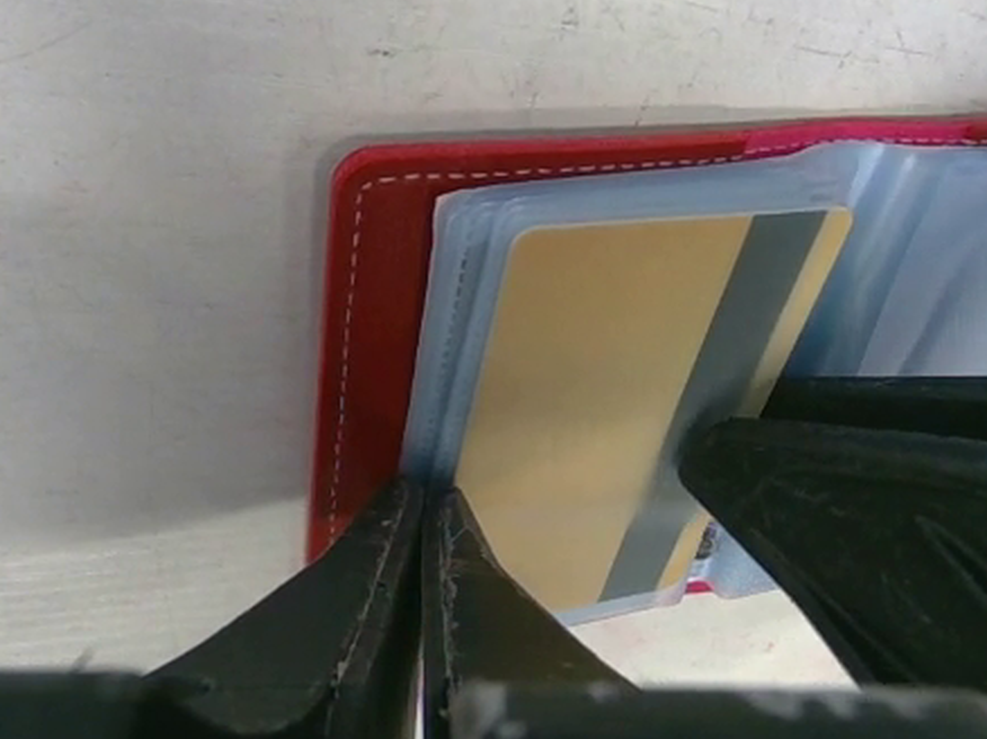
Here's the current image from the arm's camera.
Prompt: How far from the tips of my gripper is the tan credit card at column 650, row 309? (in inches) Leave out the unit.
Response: 1.8

